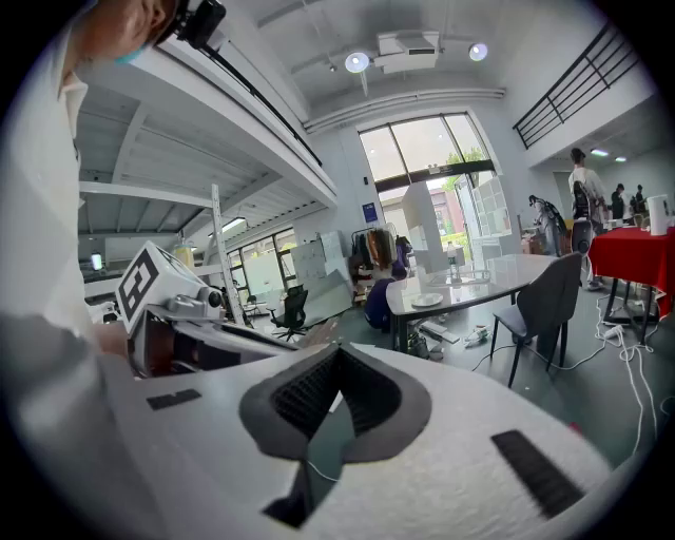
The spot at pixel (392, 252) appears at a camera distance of 339 cm.
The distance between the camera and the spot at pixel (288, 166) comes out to 184 cm.
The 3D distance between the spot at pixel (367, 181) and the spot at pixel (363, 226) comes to 116 cm.
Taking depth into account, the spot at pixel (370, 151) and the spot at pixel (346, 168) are 90 cm apart.
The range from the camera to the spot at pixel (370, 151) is 383 cm.
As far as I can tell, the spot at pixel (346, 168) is 384 cm from the camera.
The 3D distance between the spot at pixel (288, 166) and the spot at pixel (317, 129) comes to 311 cm.
